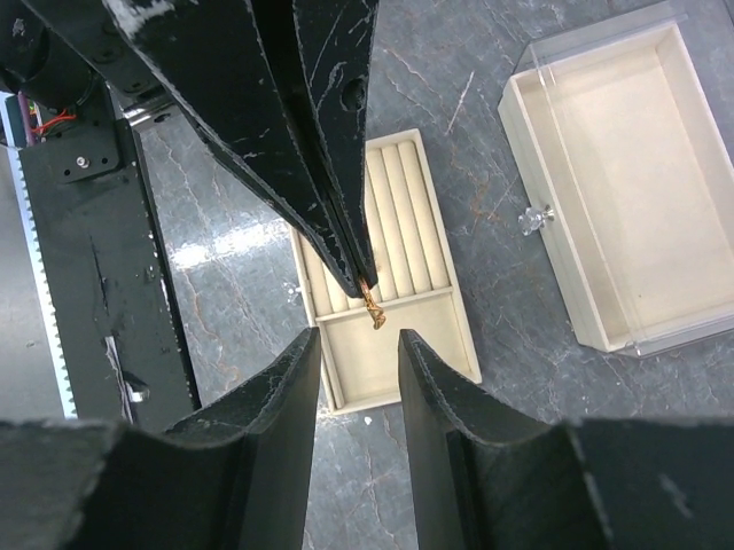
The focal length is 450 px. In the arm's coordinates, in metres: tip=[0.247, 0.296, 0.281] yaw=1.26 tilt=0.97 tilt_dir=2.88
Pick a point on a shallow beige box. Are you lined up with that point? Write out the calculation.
Shallow beige box: at (617, 143)
Spot straight below the gripper: (381, 327)
Error right in the image ≈ 0.198 m
Error up in the image ≈ 0.150 m
Image right, in the arm's axes = (cos(yaw), sin(yaw)) = (cos(1.26), sin(1.26)) = (0.306, 0.952)
Image up, in the arm's axes = (-sin(yaw), cos(yaw)) = (-0.952, 0.306)
Move = error right · image right + error up · image up = 0.198 · (0.306, 0.952) + 0.150 · (-0.952, 0.306) = (-0.082, 0.234) m
New position = tip + move = (0.247, 0.296) + (-0.082, 0.234) = (0.165, 0.530) m
Length of the move = √((-0.082)² + 0.234²) = 0.248 m
Lined up (within 0.02 m)? 0.248 ≥ 0.02, so no
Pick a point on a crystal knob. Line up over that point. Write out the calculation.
Crystal knob: at (533, 218)
Spot straight below the gripper: (381, 327)
Error right in the image ≈ 0.125 m
Error up in the image ≈ 0.086 m
Image right, in the arm's axes = (cos(yaw), sin(yaw)) = (cos(1.26), sin(1.26)) = (0.306, 0.952)
Image up, in the arm's axes = (-sin(yaw), cos(yaw)) = (-0.952, 0.306)
Move = error right · image right + error up · image up = 0.125 · (0.306, 0.952) + 0.086 · (-0.952, 0.306) = (-0.044, 0.145) m
New position = tip + move = (0.247, 0.296) + (-0.044, 0.145) = (0.203, 0.441) m
Length of the move = √((-0.044)² + 0.145²) = 0.152 m
Already lined up (within 0.02 m)? 0.152 ≥ 0.02, so no
